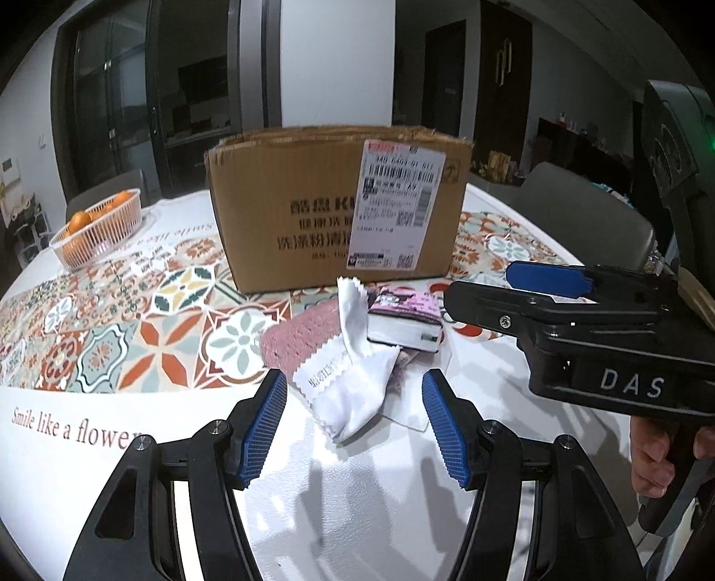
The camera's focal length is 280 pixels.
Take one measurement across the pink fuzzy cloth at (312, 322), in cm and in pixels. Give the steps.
True size ≈ 6.9 cm
Edge pixels: (267, 365), (337, 299)
Size in pixels = √((337 - 267)² + (365 - 299)²) = 96 px
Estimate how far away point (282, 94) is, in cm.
104.1
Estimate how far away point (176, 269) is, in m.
0.314
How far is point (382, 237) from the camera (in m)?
0.250
